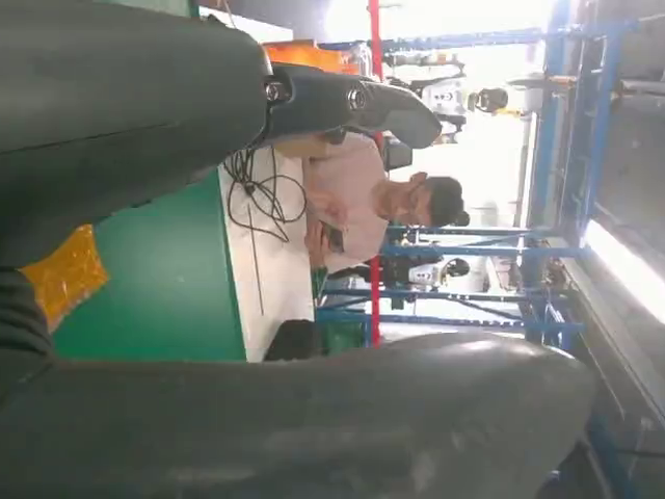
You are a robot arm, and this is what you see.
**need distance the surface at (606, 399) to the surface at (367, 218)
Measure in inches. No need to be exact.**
180 inches

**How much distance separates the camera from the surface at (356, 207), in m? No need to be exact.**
1.61 meters

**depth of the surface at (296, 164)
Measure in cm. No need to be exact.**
131 centimeters

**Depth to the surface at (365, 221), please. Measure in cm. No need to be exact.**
163 centimeters

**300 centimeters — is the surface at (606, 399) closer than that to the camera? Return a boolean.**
False

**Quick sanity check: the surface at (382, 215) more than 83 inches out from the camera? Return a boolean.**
False

